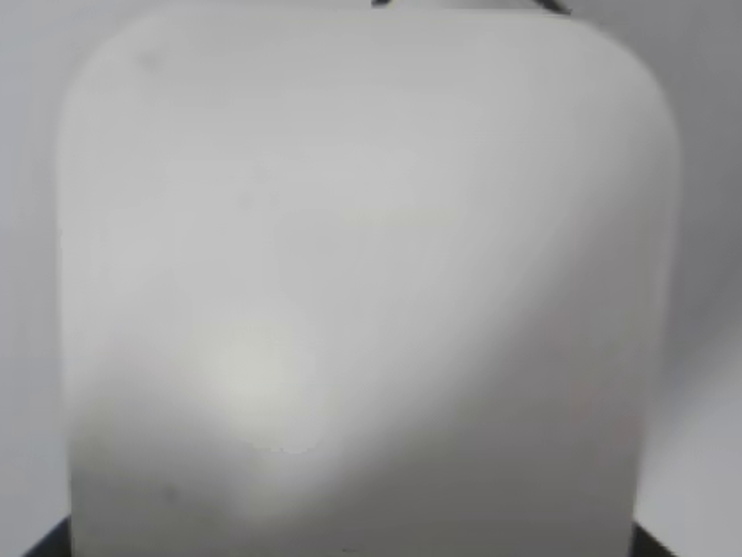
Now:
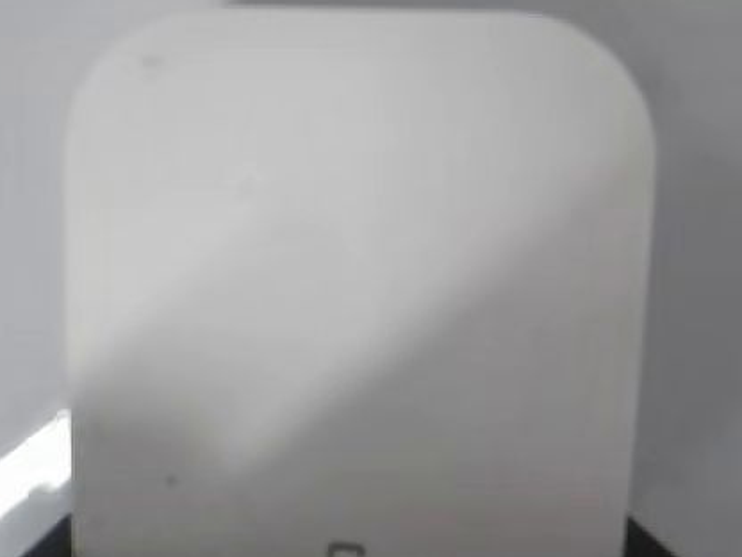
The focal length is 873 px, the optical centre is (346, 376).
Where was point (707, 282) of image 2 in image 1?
out of view
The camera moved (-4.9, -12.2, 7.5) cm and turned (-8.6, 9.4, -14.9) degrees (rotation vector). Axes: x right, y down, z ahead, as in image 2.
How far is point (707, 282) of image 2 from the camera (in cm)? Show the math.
Match in image 1: out of view, so can't triangulate
Depth ≈ 12.9 cm
